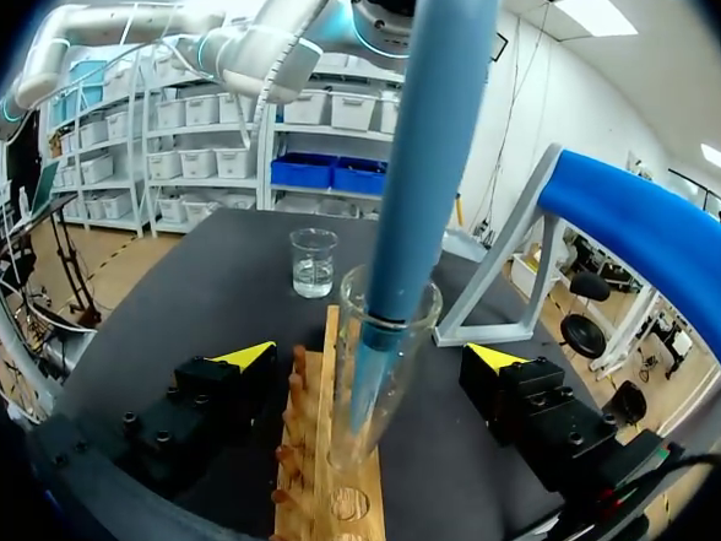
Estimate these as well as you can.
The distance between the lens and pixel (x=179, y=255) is 16 inches.
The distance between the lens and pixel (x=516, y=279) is 77 inches.
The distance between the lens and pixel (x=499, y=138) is 77 inches.
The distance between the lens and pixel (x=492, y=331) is 13 inches.
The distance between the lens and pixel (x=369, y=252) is 20 inches.
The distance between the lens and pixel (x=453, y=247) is 19 inches.
